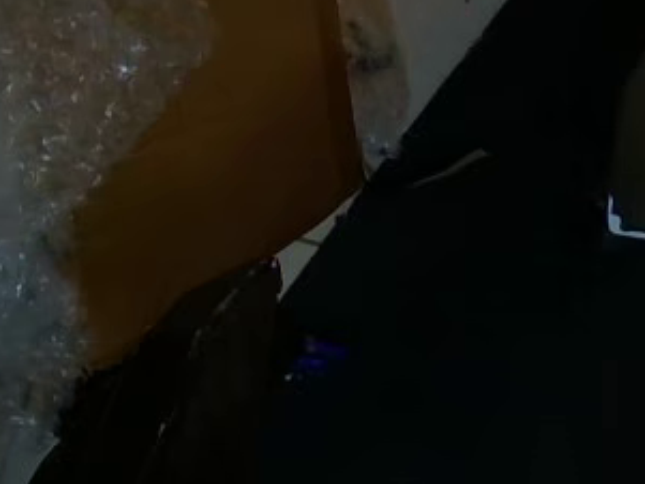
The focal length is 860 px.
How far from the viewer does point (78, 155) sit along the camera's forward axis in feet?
0.89

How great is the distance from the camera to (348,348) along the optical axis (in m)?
0.66

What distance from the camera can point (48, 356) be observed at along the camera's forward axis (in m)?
0.31

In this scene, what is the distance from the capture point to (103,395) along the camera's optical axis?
86mm

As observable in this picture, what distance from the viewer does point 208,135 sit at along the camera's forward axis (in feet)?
1.36

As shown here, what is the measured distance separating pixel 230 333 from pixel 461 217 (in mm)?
536

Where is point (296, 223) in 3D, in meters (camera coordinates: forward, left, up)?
(0.486, 0.013, 0.011)

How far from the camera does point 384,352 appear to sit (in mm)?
653

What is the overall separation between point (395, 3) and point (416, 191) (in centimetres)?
13.2

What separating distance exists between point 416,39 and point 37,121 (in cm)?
36.7

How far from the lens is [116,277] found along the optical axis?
35.3cm

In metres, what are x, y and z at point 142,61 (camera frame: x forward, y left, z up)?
(0.267, 0.052, 0.054)

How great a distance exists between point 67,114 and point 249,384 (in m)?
0.18

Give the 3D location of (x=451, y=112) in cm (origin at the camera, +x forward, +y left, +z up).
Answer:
(60.2, -8.9, 9.1)

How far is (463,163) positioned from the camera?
611 millimetres

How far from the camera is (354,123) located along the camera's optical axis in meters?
0.53

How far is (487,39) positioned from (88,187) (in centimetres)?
37.9

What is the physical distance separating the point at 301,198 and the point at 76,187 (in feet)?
0.73
